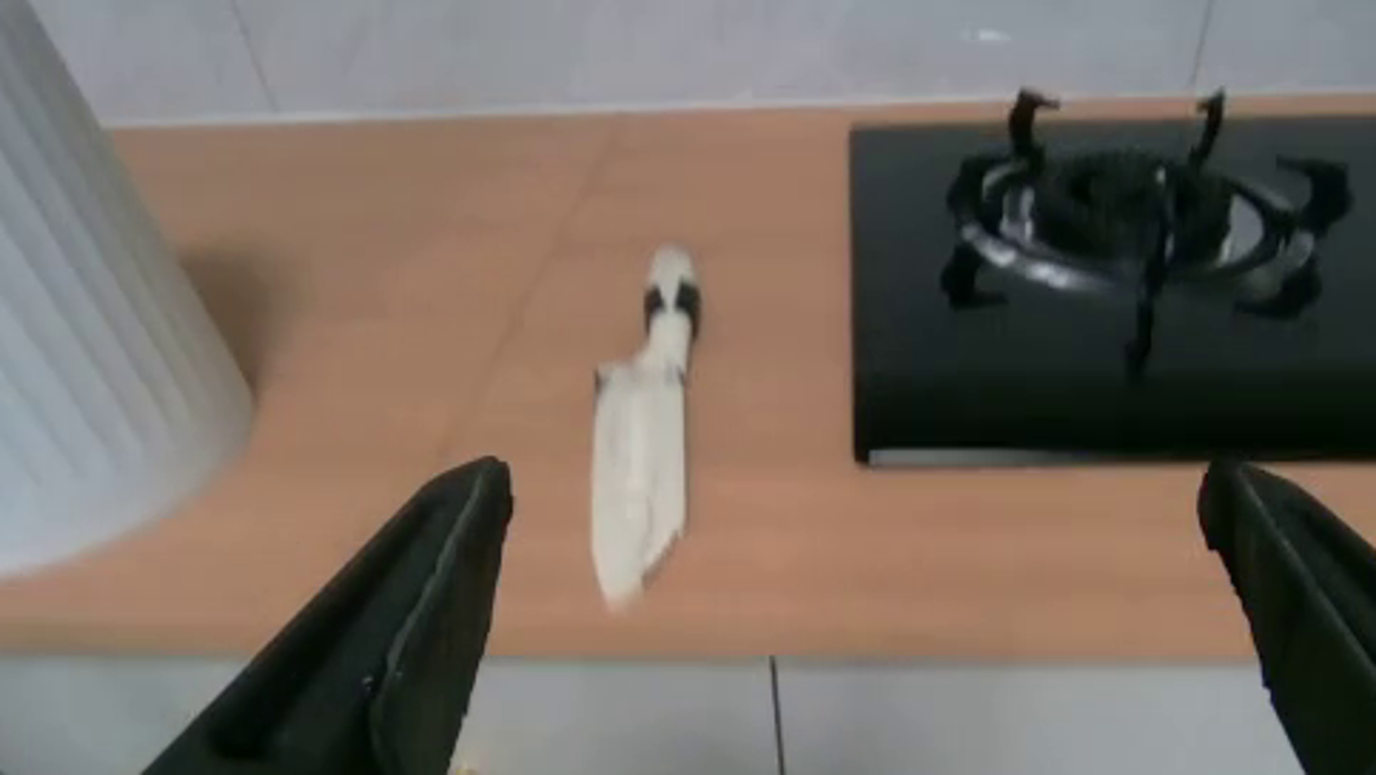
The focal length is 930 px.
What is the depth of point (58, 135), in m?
0.346
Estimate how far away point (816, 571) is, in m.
0.371
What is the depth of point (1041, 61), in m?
0.782
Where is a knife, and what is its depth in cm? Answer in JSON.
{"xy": [636, 519], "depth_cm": 38.2}
